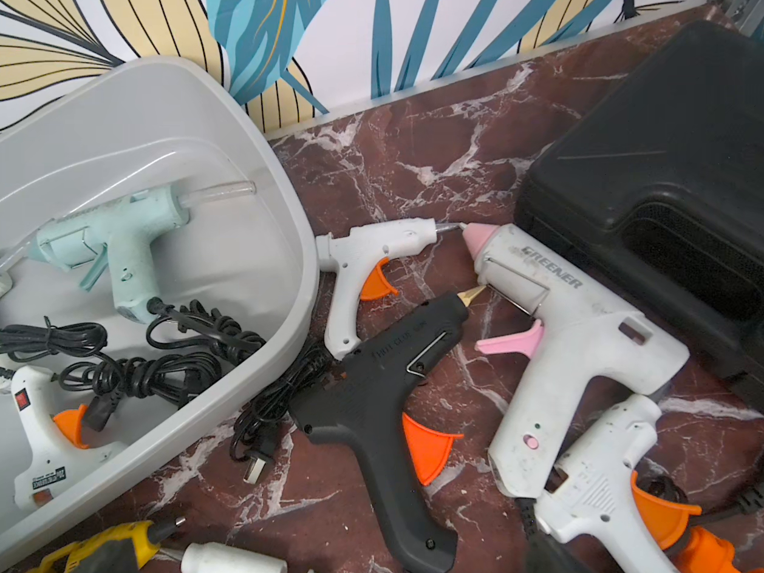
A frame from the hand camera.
Query: Would going 2 in forward take the gripper's fingertips beyond the white hot melt glue gun at (589, 505)? (Y/N)
Result: N
Query: As the picture shows it, must the white hot melt glue gun at (589, 505) be moved right or left so that it lines up with the unmoving gripper?
Result: left
